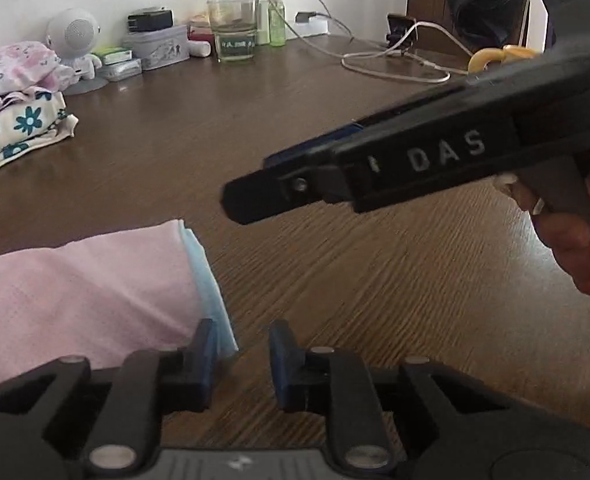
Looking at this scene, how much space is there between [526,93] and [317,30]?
889 millimetres

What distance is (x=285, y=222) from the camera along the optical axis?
28.7 cm

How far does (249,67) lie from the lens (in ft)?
2.098

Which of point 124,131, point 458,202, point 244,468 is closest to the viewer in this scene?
point 244,468

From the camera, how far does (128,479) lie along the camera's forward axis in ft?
0.171

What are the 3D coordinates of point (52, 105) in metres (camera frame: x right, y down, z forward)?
(-0.258, -0.145, 0.397)

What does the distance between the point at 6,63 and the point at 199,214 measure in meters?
0.299

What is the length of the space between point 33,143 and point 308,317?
0.361 m

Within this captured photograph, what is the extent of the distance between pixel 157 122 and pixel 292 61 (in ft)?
1.024

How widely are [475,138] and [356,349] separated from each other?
0.414ft

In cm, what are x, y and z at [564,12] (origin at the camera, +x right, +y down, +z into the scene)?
(11.8, -9.3, 13.9)

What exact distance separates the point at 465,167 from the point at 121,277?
140 mm

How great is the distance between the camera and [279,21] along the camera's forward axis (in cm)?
74.6

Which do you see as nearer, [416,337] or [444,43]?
[416,337]

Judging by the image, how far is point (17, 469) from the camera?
0.155ft

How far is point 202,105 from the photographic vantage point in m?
0.488

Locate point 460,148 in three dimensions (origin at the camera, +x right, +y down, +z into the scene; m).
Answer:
(0.044, -0.023, 0.106)

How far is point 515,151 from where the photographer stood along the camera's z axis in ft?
0.331

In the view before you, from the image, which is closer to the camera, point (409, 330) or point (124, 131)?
point (409, 330)

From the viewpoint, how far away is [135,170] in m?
0.350

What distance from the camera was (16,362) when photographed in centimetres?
14.3

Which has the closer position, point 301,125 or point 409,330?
point 409,330

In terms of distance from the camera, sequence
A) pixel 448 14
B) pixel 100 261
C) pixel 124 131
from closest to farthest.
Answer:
pixel 100 261
pixel 124 131
pixel 448 14
